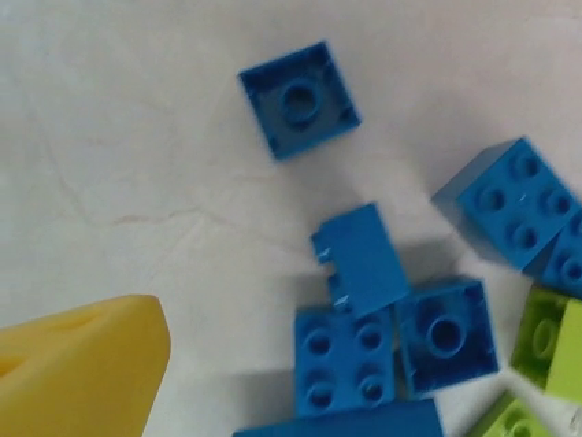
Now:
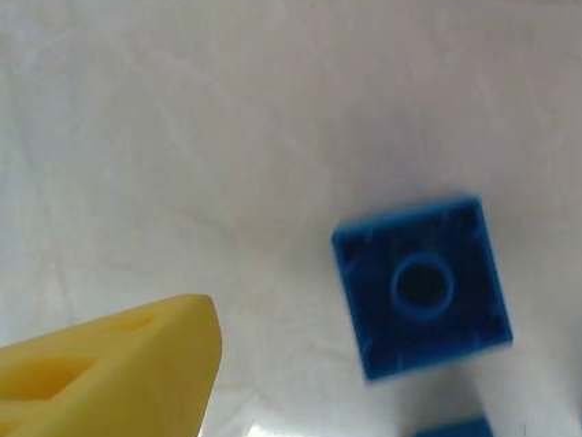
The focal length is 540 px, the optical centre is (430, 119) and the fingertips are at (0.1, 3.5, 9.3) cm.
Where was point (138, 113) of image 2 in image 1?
[91, 38]
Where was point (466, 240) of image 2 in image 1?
[323, 69]
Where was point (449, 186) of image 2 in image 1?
[308, 42]
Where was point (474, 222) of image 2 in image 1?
[325, 56]
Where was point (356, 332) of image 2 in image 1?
[263, 129]
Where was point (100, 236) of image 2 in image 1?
[75, 123]
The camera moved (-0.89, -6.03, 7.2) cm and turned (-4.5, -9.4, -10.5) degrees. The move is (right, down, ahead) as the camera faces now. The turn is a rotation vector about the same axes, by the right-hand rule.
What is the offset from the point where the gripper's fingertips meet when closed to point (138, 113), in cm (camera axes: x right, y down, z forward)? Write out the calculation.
Match in image 1: (91, 38)
Lens distortion: small
With the camera's turn undone = (91, 38) rotated by (4.5, 9.4, 10.5) degrees = (221, -47)
Shift in y = -47 - 113 = -160 px
Pixels from centre = -47 - 119 = -166 px
Depth = (focal length × move down - pixels from centre × move ahead) / shift = (540 × (-6.03) - (-166) × 7.2) / (-160) = (-3256.2 - (-1195.2)) / (-160) = -2061 / (-160) = 12.9 cm
Right of the camera = (x - centre x) × depth / focal length = (138 - 430) × 12.9 / 540 = -7.0 cm
Down from the camera = (y - centre y) × depth / focal length = (113 - 119) × 12.9 / 540 = -0.1 cm
From the fingertips = (right, down, depth) - fingertips = (-7.0, -0.1, 12.9) - (0.1, 3.5, 9.3) = (-7.1, -3.6, 3.6) cm
Between the fingers? no
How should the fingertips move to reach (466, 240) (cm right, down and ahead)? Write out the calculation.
Match in image 1: (323, 69)
Lens distortion: small
With the camera's turn undone = (323, 69) rotated by (4.5, 9.4, 10.5) degrees = (426, 17)
Shift in y = 17 - 240 = -223 px
Pixels from centre = 17 - 119 = -102 px
Depth = (focal length × move down - pixels from centre × move ahead) / shift = (540 × (-6.03) - (-102) × 7.2) / (-223) = (-3256.2 - (-734.4)) / (-223) = -2521.8 / (-223) = 11.3 cm
Right of the camera = (x - centre x) × depth / focal length = (466 - 430) × 11.3 / 540 = 0.8 cm
Down from the camera = (y - centre y) × depth / focal length = (240 - 119) × 11.3 / 540 = 2.5 cm
From the fingertips = (right, down, depth) - fingertips = (0.8, 2.5, 11.3) - (0.1, 3.5, 9.3) = (0.7, -1.0, 2.0) cm
Between the fingers? no
